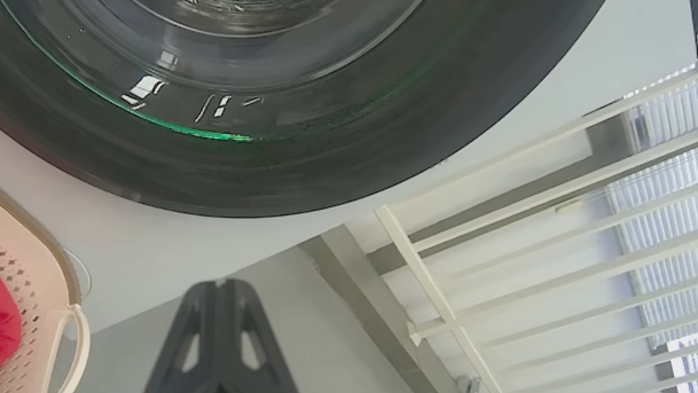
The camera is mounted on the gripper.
- range to the door near (x=517, y=33) (mm): 387
- farther target (the point at (x=696, y=205), the point at (x=110, y=206)): point at (x=696, y=205)
- camera-to-point at (x=409, y=377) distance (mm): 1957
